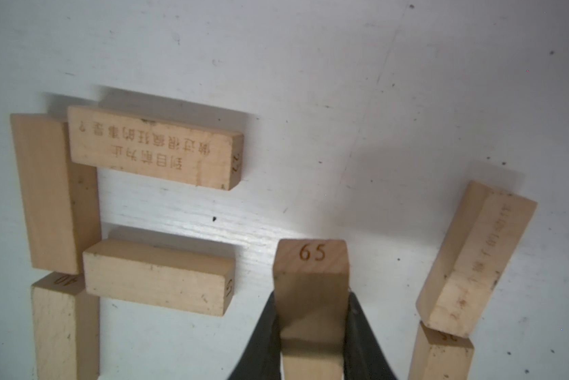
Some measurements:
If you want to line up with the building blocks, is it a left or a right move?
left

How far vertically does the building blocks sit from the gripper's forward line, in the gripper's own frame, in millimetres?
up by 53

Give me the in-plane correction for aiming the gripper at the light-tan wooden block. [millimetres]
left by 1; up by 31

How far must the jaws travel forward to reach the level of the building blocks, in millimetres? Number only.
32

